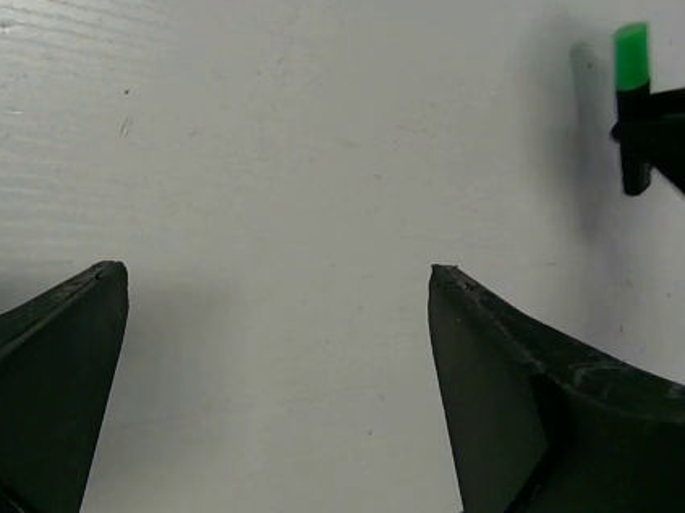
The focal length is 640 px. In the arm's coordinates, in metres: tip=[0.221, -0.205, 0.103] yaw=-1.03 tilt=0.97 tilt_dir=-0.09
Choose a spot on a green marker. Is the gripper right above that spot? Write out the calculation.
Green marker: at (630, 36)
Where the gripper would land: (107, 224)
Gap right in the picture ≈ 0.297 m
Gap up in the picture ≈ 0.081 m
Picture right, in the arm's axes = (cos(yaw), sin(yaw)) = (cos(-1.03), sin(-1.03)) = (0.515, -0.857)
Picture up, in the arm's axes = (-sin(yaw), cos(yaw)) = (0.857, 0.515)
Move = gap right * picture right + gap up * picture up = 0.297 * (0.515, -0.857) + 0.081 * (0.857, 0.515) = (0.222, -0.213) m
Target = tip + move = (0.221, -0.205) + (0.222, -0.213) = (0.443, -0.418) m
Distance to move = sqrt(0.222^2 + (-0.213)^2) = 0.308 m
Lined up (within 0.02 m)? 0.308 >= 0.02, so no
